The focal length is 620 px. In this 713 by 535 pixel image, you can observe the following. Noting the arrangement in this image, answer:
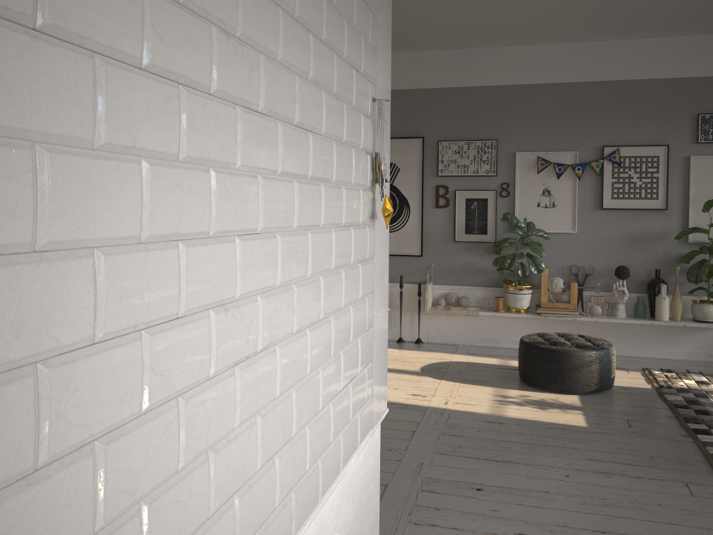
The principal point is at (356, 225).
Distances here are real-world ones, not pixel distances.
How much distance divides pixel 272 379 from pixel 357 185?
799 mm

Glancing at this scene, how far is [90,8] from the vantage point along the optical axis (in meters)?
0.74

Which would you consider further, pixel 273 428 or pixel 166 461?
pixel 273 428

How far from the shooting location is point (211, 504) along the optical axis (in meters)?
1.05

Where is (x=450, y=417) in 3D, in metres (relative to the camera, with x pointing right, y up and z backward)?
(0.62, -1.27, -4.07)

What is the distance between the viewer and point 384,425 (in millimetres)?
3897

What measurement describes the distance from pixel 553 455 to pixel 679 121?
3.72m

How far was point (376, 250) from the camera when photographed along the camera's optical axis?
7.12ft

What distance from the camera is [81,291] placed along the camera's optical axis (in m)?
0.73

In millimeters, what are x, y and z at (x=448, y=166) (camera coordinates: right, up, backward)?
(942, 604, -6288)

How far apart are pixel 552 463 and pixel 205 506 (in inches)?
110

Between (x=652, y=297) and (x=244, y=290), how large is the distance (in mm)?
5416

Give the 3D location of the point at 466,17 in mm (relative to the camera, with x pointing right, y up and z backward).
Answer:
(934, 1757, -5215)

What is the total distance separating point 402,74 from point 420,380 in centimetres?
318

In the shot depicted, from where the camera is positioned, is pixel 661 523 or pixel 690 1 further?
pixel 690 1

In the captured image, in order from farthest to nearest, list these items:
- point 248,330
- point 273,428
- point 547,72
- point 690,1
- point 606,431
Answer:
point 547,72
point 690,1
point 606,431
point 273,428
point 248,330

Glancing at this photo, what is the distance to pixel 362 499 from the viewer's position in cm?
213

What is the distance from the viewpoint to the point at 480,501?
2.90 metres

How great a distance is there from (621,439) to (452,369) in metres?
1.77

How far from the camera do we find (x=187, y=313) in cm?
97

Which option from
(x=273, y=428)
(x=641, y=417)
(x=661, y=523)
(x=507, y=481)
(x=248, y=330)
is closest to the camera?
(x=248, y=330)

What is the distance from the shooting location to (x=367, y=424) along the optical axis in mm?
2076

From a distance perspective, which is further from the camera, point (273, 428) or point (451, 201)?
point (451, 201)
